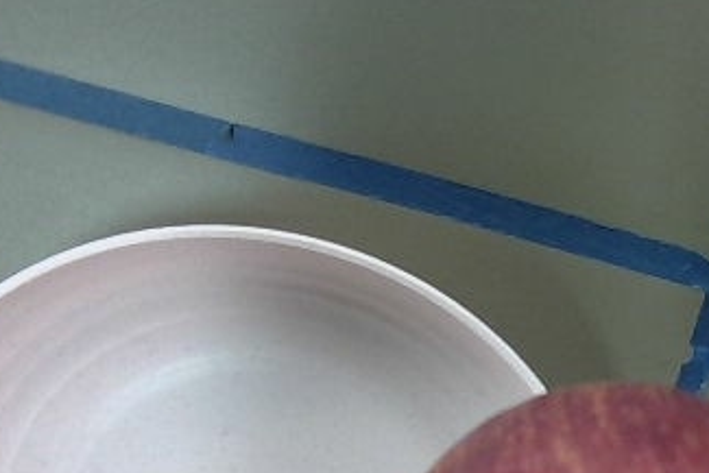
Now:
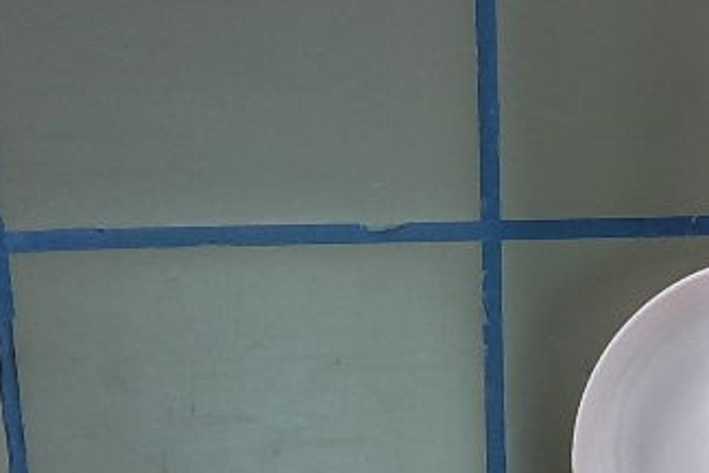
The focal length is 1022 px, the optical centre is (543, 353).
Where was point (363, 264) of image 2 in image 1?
out of view
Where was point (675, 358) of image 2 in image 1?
[130, 370]
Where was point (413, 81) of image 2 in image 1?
out of view
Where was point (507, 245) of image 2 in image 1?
out of view
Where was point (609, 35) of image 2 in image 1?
out of view
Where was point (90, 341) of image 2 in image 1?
out of view
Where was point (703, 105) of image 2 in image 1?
out of view
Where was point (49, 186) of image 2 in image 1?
out of view
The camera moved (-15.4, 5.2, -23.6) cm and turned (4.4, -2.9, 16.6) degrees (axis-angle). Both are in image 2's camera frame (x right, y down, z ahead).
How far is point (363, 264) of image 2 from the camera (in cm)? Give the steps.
Match in image 1: out of view, so can't triangulate
Estimated depth ≈ 50.1 cm
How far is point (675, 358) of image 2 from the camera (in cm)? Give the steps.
Match in image 1: (130, 370)
Lens distortion: small
Without the rotation = (130, 370) rotated by (-4.4, 2.9, -16.6) degrees = (218, 556)
Shift in x = 218 - 675 = -457 px
Pixels from centre = 218 - 543 = -325 px
Depth = (focal length * move right - pixels from centre * move ahead) / shift = (1022 * (-15.4) - (-325) * (-23.6)) / (-457) = (-15738.8 - 7670) / (-457) = -23408.8 / (-457) = 51.2 cm
